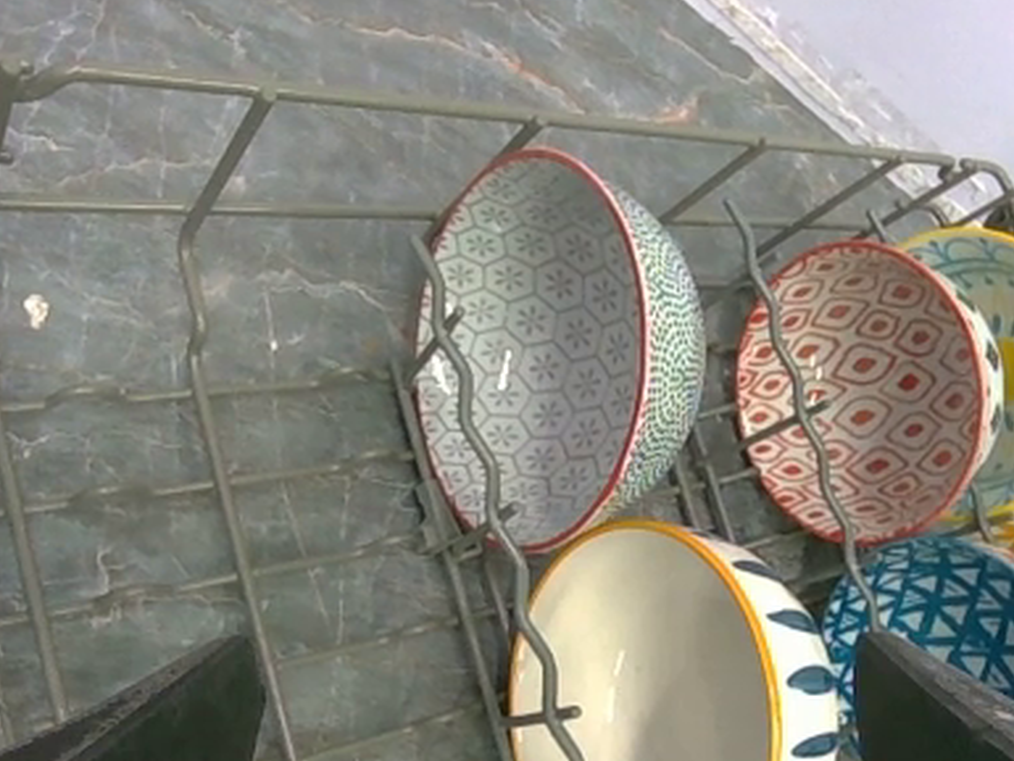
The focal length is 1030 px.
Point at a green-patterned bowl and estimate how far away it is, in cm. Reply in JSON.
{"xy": [551, 343], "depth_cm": 32.7}
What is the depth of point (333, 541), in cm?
33.2
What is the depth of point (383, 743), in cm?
32.2
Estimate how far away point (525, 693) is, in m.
0.33
